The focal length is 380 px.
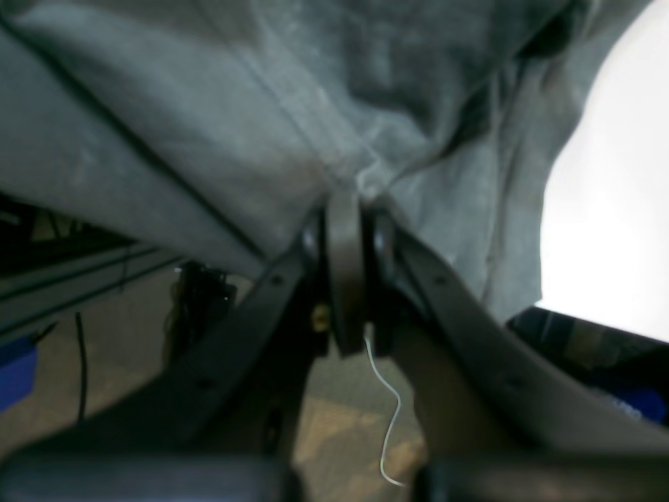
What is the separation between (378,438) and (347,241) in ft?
3.36

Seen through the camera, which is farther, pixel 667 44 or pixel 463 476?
pixel 667 44

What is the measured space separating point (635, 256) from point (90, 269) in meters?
0.48

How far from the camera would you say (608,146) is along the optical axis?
0.15 meters

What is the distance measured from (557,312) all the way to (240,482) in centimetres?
17.1

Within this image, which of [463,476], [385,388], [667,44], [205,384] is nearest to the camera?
[463,476]

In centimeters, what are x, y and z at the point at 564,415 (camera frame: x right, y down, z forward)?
(3.1, 2.2, 4.8)

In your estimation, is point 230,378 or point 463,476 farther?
point 230,378

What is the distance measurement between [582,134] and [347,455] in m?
1.03

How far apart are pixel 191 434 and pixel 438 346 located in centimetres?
4.3

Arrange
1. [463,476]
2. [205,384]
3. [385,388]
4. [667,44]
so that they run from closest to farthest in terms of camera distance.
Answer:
1. [463,476]
2. [205,384]
3. [667,44]
4. [385,388]

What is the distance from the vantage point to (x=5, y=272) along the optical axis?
328 mm

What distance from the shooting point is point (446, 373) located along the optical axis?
0.07 meters

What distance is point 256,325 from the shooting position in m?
0.07

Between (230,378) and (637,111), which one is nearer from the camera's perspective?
(230,378)

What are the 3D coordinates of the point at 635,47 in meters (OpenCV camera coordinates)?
(0.123, -0.083, 0.146)

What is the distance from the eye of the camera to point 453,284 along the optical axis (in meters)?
0.08

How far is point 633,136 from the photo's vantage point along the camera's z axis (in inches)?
5.97

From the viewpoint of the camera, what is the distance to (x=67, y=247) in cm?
40.7

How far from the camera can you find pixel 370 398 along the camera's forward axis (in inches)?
38.31

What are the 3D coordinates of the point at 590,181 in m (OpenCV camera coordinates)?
(0.109, -0.030, 0.155)

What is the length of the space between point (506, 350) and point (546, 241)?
11.7cm

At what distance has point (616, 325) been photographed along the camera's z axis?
0.537 ft
